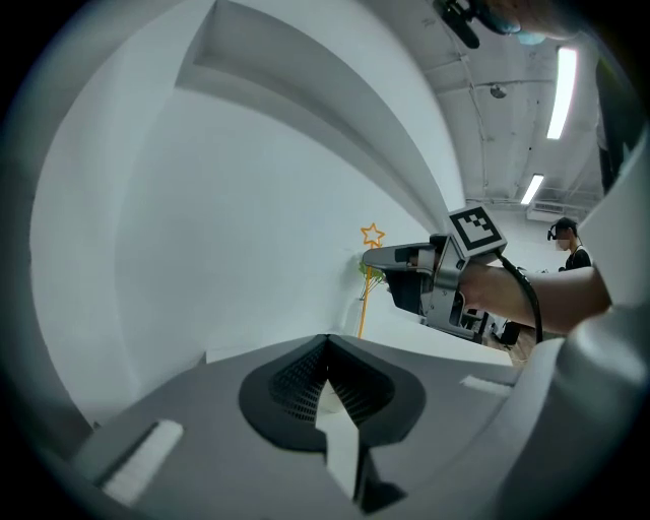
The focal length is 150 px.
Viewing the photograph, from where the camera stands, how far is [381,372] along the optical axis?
6.1 centimetres

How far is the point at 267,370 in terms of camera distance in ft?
0.207

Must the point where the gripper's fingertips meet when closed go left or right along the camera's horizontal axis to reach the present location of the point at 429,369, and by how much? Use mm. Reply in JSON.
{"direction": "right", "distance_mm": 44}

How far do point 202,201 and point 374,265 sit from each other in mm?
331

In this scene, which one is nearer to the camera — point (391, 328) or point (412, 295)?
point (412, 295)

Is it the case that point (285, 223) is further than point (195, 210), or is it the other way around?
point (285, 223)

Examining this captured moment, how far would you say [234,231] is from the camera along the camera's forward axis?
0.285 m

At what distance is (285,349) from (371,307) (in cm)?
63.4

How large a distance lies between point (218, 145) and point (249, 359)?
373 millimetres

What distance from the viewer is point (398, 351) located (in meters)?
0.079

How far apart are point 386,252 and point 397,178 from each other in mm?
686

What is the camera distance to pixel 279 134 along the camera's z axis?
1.008 ft

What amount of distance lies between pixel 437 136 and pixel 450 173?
48.9 centimetres

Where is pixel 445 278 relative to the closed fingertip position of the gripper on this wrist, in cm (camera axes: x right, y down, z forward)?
(13.0, -3.2, 3.9)

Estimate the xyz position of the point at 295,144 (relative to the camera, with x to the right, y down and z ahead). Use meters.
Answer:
(-0.077, -0.297, 0.337)

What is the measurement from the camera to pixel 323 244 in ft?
1.435

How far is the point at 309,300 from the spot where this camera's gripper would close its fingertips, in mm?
331

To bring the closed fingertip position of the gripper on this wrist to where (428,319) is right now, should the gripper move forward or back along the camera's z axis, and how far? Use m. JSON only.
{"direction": "forward", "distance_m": 0.050}

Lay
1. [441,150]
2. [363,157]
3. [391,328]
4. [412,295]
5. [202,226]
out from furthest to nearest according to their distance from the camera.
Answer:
1. [441,150]
2. [391,328]
3. [363,157]
4. [202,226]
5. [412,295]

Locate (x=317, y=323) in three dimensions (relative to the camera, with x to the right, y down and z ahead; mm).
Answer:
(-24, 201, 461)

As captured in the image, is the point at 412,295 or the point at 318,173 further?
the point at 318,173

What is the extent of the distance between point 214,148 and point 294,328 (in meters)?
0.475

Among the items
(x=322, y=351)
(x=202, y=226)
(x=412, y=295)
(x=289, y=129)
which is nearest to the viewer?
(x=322, y=351)

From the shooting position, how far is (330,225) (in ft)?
1.463

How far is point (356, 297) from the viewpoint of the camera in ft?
1.882

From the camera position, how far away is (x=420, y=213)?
959 mm

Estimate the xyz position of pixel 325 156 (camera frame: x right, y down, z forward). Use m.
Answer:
(0.001, -0.302, 0.400)
